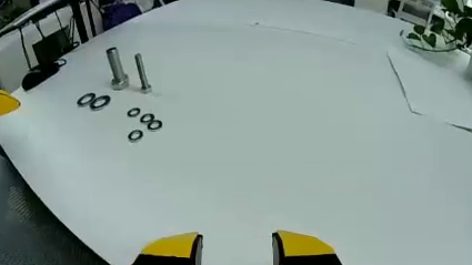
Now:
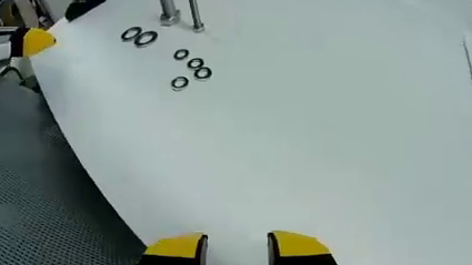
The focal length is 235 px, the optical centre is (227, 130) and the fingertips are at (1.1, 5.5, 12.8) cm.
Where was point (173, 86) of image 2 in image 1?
[129, 139]
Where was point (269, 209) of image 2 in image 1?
[244, 224]
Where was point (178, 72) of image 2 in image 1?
[133, 127]
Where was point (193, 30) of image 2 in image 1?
[142, 91]
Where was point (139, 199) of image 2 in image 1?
[112, 236]
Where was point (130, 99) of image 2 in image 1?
[92, 154]
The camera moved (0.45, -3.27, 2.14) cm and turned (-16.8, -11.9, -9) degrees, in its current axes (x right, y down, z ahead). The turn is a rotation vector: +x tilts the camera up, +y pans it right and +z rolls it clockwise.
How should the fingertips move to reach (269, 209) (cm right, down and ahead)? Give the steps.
Match in image 1: (244, 224)
Lens distortion: small
Corrected for the turn = (244, 224) rotated by (16.8, 11.9, 9) degrees = (282, 157)
Shift in y = 157 − 209 = -52 px
Pixels from centre = 157 − 130 = 27 px
Depth = (focal length × move down − pixels from centre × move ahead) / shift = (235 × (-3.27) − 27 × 2.14) / (-52) = (-768.45 − 57.78) / (-52) = -826.23 / (-52) = 15.9 cm
Right of the camera ≈ 2.9 cm
Down from the camera ≈ 5.6 cm
Offset = (right, down, depth) − fingertips = (2.9, 5.6, 15.9) − (1.1, 5.5, 12.8) = (1.8, 0.1, 3.1) cm
Would the fingertips close on that exact spot? no
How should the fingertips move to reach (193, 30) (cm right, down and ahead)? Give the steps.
Match in image 1: (142, 91)
Lens distortion: too large to triangulate
Depth ≈ 29.3 cm
Right of the camera ≈ -4.6 cm
Down from the camera ≈ -13.6 cm
Offset = (right, down, depth) − fingertips = (-4.6, -13.6, 29.3) − (1.1, 5.5, 12.8) = (-5.7, -19.1, 16.5) cm
Would the fingertips close on that exact spot? no
